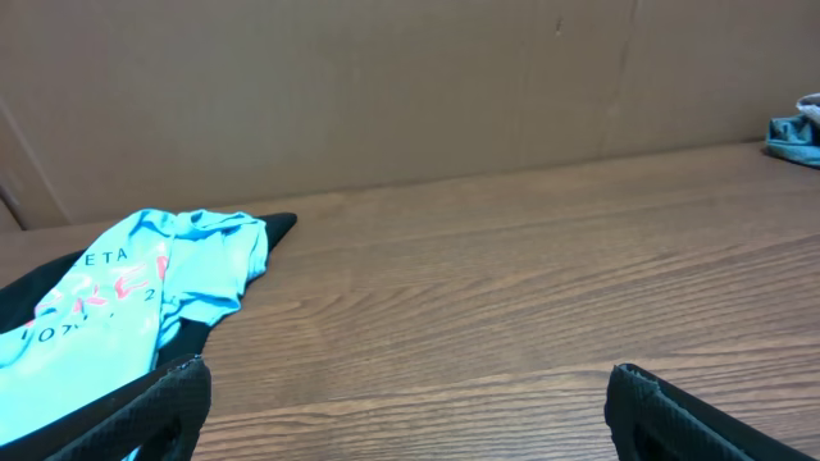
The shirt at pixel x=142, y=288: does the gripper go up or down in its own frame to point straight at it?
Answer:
down
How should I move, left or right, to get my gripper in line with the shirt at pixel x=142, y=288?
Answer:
left
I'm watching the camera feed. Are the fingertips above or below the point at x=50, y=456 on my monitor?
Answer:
above
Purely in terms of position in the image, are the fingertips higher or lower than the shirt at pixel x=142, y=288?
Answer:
lower
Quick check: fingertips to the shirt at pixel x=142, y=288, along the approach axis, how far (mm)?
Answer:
250
